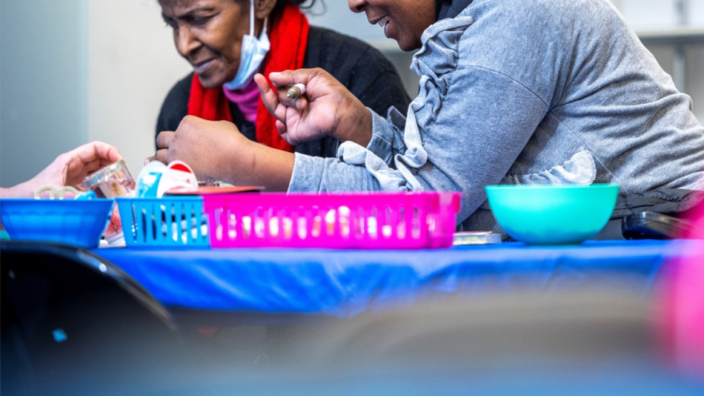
1. Measure the teal plastic bowl seen at (552, 210) for me, longest side. Answer in feet.
0.5 ft.
